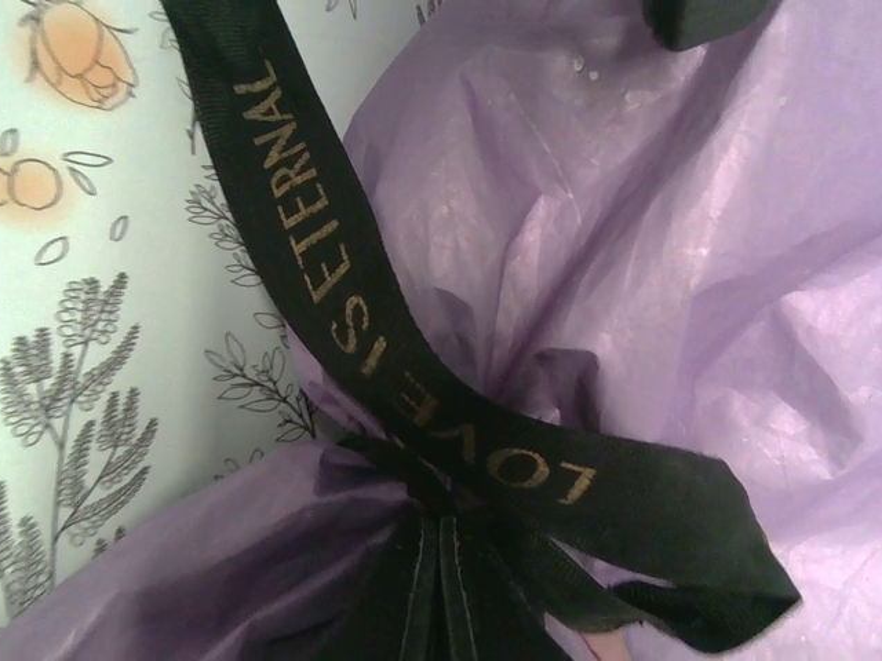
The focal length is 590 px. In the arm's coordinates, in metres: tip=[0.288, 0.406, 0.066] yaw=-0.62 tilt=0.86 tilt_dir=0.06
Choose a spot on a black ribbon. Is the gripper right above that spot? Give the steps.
Black ribbon: at (640, 501)
Where the gripper would land: (327, 505)
Gap right in the picture ≈ 0.023 m
Gap up in the picture ≈ 0.007 m
Picture right, in the arm's axes = (cos(yaw), sin(yaw)) = (cos(-0.62), sin(-0.62)) = (0.814, -0.581)
Picture up, in the arm's axes = (-sin(yaw), cos(yaw)) = (0.581, 0.814)
Move = gap right · picture right + gap up · picture up = 0.023 · (0.814, -0.581) + 0.007 · (0.581, 0.814) = (0.023, -0.008) m
Target = tip + move = (0.288, 0.406) + (0.023, -0.008) = (0.311, 0.398) m
Distance to move = √(0.023² + (-0.008)²) = 0.024 m
Lined up (within 0.02 m)? 0.024 ≥ 0.02, so no
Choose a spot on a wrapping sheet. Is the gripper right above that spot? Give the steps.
Wrapping sheet: at (700, 227)
Where the gripper would land: (327, 505)
Gap right in the picture ≈ 0.046 m
Gap up in the picture ≈ 0.055 m
Picture right, in the arm's axes = (cos(yaw), sin(yaw)) = (cos(-0.62), sin(-0.62)) = (0.814, -0.581)
Picture up, in the arm's axes = (-sin(yaw), cos(yaw)) = (0.581, 0.814)
Move = gap right · picture right + gap up · picture up = 0.046 · (0.814, -0.581) + 0.055 · (0.581, 0.814) = (0.069, 0.018) m
Target = tip + move = (0.288, 0.406) + (0.069, 0.018) = (0.357, 0.424) m
Distance to move = √(0.069² + 0.018²) = 0.071 m
Lined up (within 0.02 m)? 0.071 ≥ 0.02, so no
